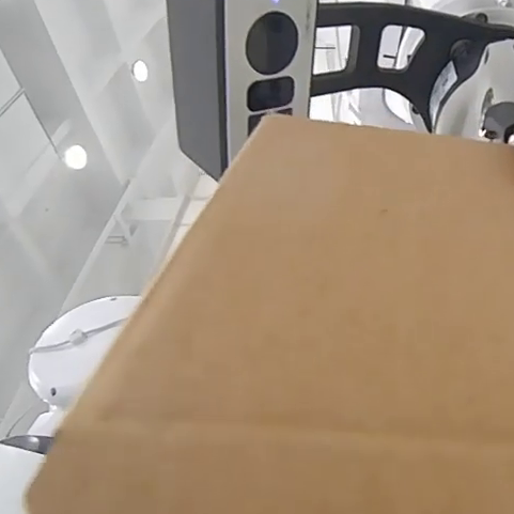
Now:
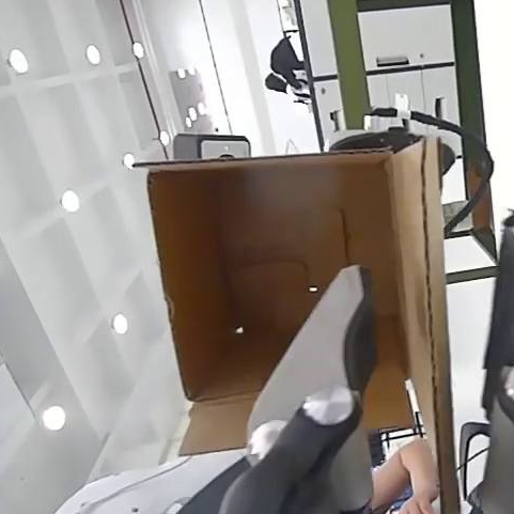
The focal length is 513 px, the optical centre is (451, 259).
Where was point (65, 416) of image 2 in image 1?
[87, 156]
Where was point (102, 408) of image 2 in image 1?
[122, 154]
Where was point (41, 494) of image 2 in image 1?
[65, 228]
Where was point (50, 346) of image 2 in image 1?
[70, 84]
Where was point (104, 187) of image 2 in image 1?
out of view
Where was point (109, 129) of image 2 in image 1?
out of view
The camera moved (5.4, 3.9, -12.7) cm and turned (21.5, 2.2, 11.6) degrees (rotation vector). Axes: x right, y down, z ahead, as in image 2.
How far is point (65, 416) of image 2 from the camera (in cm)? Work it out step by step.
In image 1: (87, 156)
Lens distortion: too large to triangulate
Depth ≈ 441.9 cm
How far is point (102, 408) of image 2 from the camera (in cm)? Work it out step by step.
In image 1: (122, 154)
Lens distortion: too large to triangulate
Depth ≈ 476.1 cm
